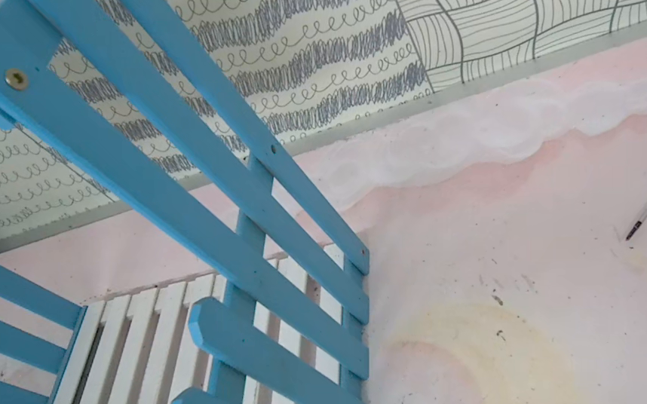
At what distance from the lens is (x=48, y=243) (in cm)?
63.6

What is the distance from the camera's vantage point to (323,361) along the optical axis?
1.166ft

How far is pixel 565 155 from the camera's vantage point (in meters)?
0.371

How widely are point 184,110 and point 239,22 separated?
23.6 centimetres

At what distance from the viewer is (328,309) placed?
14.90 inches

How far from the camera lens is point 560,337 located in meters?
0.304

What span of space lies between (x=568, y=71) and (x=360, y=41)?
0.598 ft

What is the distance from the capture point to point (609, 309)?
0.298 meters

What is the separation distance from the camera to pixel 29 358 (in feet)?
1.498

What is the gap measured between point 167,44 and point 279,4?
0.205 m

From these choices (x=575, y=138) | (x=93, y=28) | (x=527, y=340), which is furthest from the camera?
(x=575, y=138)

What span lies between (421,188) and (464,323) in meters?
0.120

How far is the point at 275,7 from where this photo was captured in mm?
434

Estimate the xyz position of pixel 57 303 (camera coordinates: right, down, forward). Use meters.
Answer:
(-0.236, 0.085, 0.489)

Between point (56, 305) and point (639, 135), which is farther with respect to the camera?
point (56, 305)

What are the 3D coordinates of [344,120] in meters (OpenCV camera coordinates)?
(0.025, -0.078, 0.525)

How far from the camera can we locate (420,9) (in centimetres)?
42.5

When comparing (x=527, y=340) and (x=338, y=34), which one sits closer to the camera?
(x=527, y=340)

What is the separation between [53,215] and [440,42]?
0.513m

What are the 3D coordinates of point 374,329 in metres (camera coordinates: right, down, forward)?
(0.040, 0.087, 0.372)

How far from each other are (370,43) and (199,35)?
0.150 meters

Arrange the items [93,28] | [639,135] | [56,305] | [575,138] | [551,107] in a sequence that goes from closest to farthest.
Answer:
1. [93,28]
2. [639,135]
3. [575,138]
4. [551,107]
5. [56,305]

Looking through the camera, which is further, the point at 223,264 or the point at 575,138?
the point at 575,138
